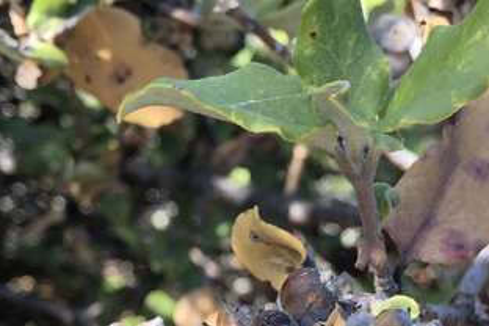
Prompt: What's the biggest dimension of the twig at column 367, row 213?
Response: Roughly 2.3 cm.

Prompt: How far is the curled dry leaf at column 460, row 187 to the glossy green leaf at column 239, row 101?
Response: Roughly 4.7 cm.

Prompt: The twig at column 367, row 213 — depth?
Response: Roughly 21.2 cm.

